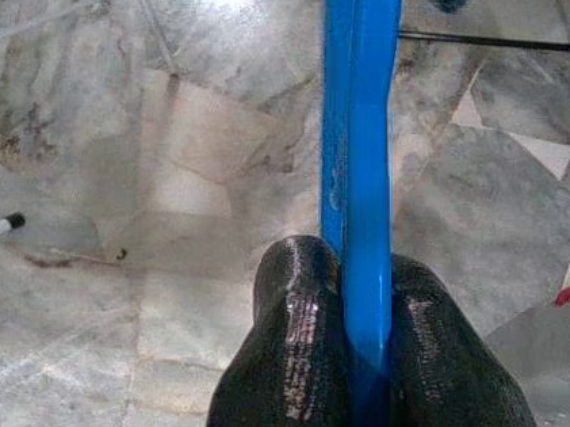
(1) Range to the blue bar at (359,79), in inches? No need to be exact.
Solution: Its depth is about 3 in.
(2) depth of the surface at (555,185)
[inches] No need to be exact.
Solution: Roughly 41 in from the viewpoint.
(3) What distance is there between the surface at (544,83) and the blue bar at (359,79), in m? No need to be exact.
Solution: approx 1.30 m
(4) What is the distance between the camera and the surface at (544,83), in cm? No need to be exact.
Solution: 121 cm, roughly.
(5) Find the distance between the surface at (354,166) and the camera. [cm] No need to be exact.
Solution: About 8 cm from the camera.
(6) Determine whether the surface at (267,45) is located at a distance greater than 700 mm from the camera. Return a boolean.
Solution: True
